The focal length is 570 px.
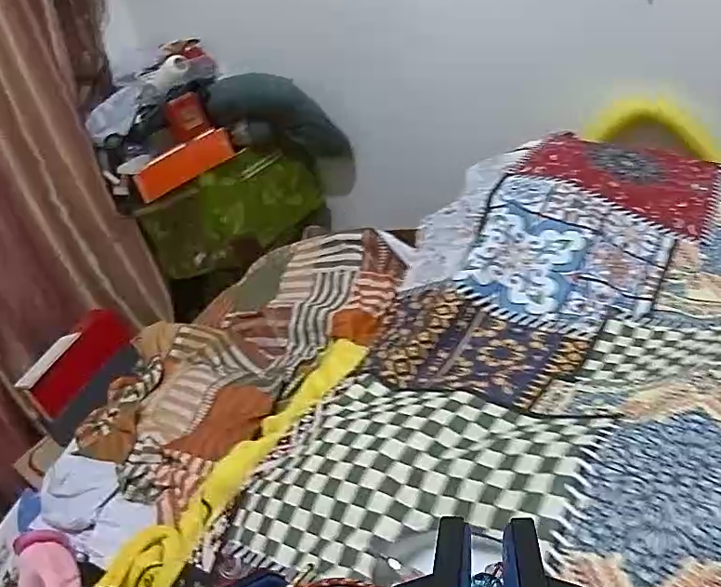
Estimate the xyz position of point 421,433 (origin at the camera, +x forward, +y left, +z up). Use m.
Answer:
(0.409, -0.044, -0.101)

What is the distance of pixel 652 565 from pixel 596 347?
25.5 cm

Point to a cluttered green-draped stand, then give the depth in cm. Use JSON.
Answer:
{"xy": [216, 200], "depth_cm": 156.0}

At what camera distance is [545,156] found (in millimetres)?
700

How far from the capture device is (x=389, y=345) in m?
0.60

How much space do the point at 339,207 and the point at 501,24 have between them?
84.4cm

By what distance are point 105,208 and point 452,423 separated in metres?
1.66

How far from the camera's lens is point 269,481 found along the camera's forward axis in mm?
439

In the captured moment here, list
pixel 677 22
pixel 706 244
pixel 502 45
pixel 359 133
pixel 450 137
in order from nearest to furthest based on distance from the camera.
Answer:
pixel 706 244, pixel 677 22, pixel 502 45, pixel 450 137, pixel 359 133

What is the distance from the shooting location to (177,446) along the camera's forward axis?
0.79 meters

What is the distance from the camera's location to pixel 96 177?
1.72m

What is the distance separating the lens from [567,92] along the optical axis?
131.6cm

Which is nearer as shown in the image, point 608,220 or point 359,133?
point 608,220

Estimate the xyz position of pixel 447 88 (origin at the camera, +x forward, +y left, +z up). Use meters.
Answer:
(1.494, -0.214, 0.565)

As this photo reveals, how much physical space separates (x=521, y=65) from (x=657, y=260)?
3.177 feet

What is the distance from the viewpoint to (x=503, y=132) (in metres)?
1.48

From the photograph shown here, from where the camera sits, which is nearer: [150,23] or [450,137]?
[450,137]

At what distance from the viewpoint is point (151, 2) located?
6.008 feet
